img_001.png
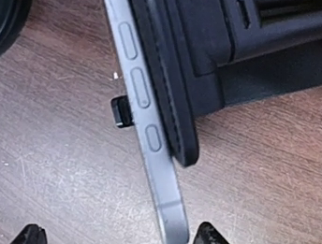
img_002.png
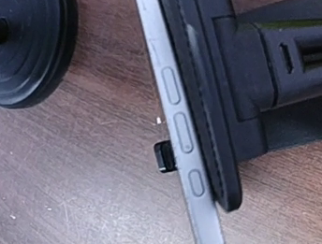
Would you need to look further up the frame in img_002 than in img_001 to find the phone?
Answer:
No.
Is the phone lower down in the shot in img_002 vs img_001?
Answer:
Yes.
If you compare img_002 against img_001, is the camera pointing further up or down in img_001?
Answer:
Down.
